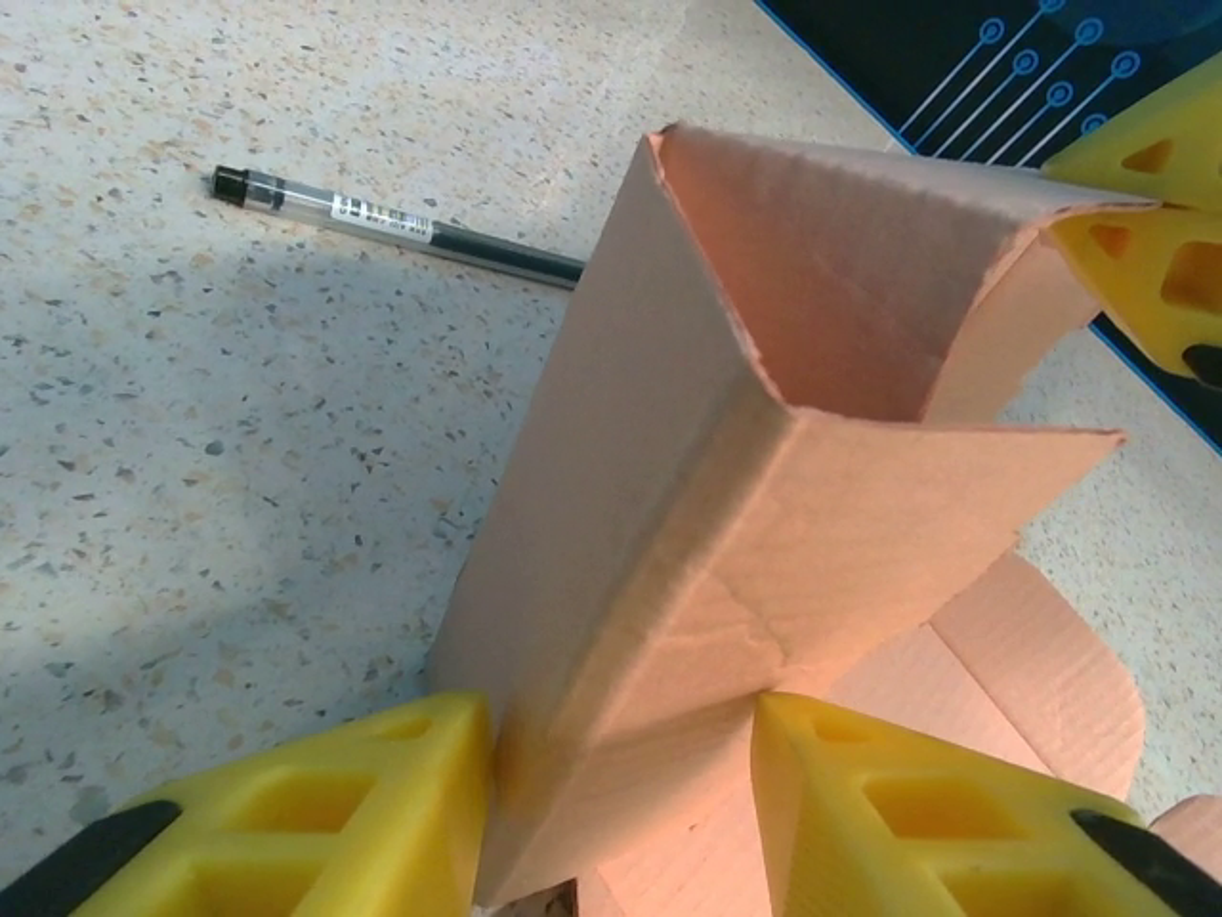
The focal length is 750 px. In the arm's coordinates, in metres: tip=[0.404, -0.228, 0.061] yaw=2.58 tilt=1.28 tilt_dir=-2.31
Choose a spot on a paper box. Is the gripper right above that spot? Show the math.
Paper box: pixel (764, 497)
Going straight down, the gripper lands at: (621, 730)
Gap right in the picture ≈ -0.013 m (measured parallel to the ground, though from here the point appears right of the landing spot)
Gap up in the picture ≈ -0.001 m
Picture right, in the arm's axes = (cos(yaw), sin(yaw)) = (cos(2.58), sin(2.58)) = (-0.846, 0.533)
Picture up, in the arm's axes = (-sin(yaw), cos(yaw)) = (-0.533, -0.846)
Move = gap right × picture right + gap up × picture up = -0.013 × (-0.846, 0.533) + (-0.001) × (-0.533, -0.846) = (0.012, -0.006) m
Target = tip + move = (0.404, -0.228) + (0.012, -0.006) = (0.416, -0.234) m
Distance to move = √(0.012² + (-0.006)²) = 0.013 m
Lined up (within 0.02 m)? 0.013 < 0.02, so yes
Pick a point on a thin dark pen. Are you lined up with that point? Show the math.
Thin dark pen: pixel (392, 216)
Going straight down, the gripper lands at: (621, 730)
Gap right in the picture ≈ -0.049 m
Gap up in the picture ≈ 0.138 m
Picture right, in the arm's axes = (cos(yaw), sin(yaw)) = (cos(2.58), sin(2.58)) = (-0.846, 0.533)
Picture up, in the arm's axes = (-sin(yaw), cos(yaw)) = (-0.533, -0.846)
Move = gap right × picture right + gap up × picture up = -0.049 × (-0.846, 0.533) + 0.138 × (-0.533, -0.846) = (-0.032, -0.143) m
Target = tip + move = (0.404, -0.228) + (-0.032, -0.143) = (0.372, -0.371) m
Distance to move = √((-0.032)² + (-0.143)²) = 0.147 m
Lined up (within 0.02 m)? 0.147 ≥ 0.02, so no
